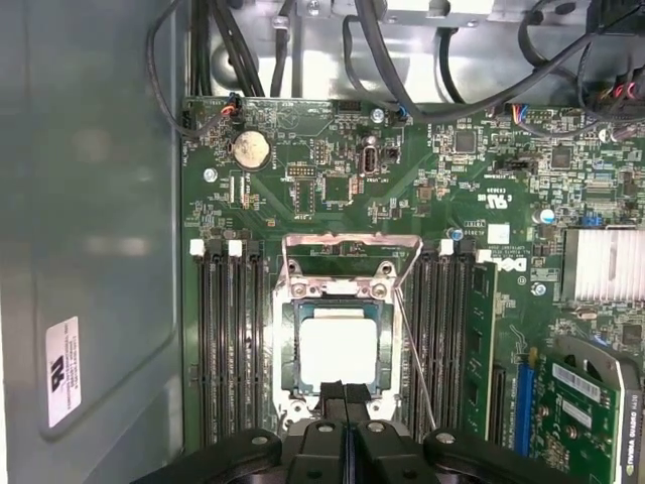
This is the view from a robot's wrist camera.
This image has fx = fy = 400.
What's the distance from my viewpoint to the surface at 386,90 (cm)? 24
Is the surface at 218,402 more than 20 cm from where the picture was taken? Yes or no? Yes
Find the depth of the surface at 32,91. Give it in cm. 10
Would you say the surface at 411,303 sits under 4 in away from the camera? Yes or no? No
